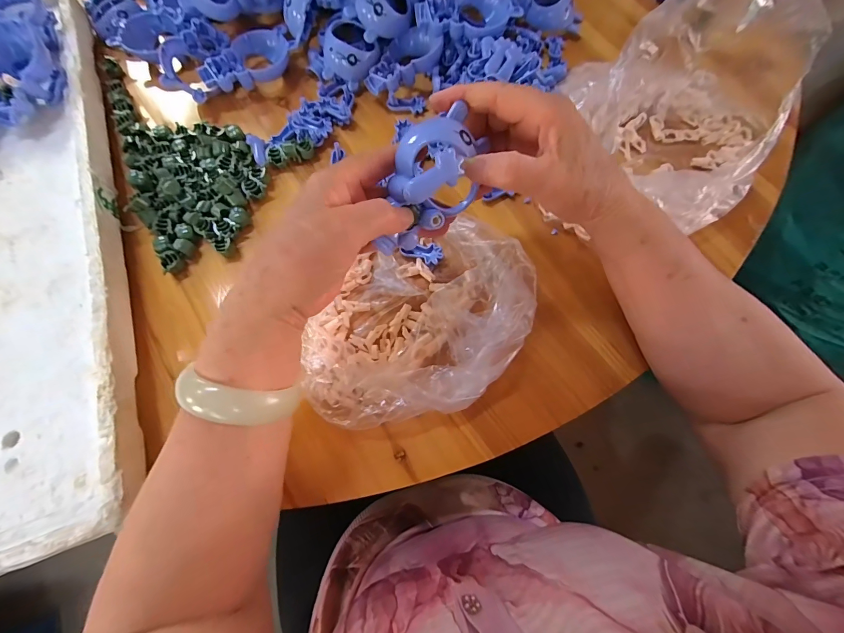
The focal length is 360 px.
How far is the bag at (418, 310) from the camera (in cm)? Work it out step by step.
Endpoints: (305, 325), (532, 325)
True size ≈ 18.7 cm
Apparent size = 532 - 305 = 227 px
Distance = focal length × true size / apparent size = 360 × 18.7 / 227 = 29.7 cm
